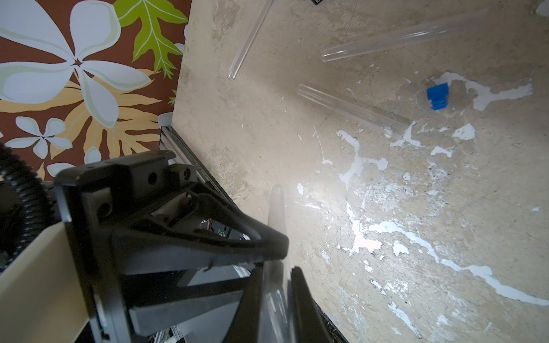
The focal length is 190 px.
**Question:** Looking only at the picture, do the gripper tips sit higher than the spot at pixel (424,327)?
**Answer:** yes

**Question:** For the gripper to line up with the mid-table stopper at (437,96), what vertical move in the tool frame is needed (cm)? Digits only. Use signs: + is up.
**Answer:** 6.6

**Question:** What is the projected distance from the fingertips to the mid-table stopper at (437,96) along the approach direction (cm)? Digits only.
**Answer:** 12.8

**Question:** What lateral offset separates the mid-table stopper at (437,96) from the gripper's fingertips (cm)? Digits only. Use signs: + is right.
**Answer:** 15.1

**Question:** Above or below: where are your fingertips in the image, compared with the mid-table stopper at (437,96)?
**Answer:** below

